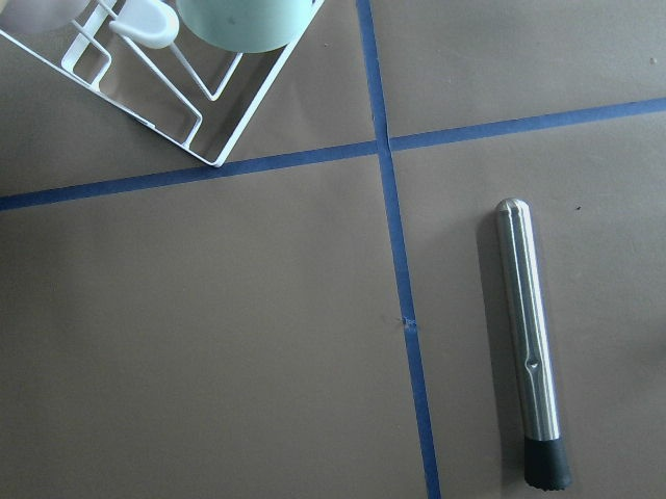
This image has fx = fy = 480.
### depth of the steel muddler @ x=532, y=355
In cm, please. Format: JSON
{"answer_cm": 34.4}

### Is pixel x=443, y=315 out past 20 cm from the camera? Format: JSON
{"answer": true}

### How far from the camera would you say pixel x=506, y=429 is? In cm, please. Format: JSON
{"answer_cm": 36.4}

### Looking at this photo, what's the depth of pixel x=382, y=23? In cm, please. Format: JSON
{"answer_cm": 35.3}

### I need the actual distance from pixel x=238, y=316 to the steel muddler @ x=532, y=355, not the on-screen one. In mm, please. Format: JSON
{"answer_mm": 214}

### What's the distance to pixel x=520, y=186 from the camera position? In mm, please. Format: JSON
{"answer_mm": 358}

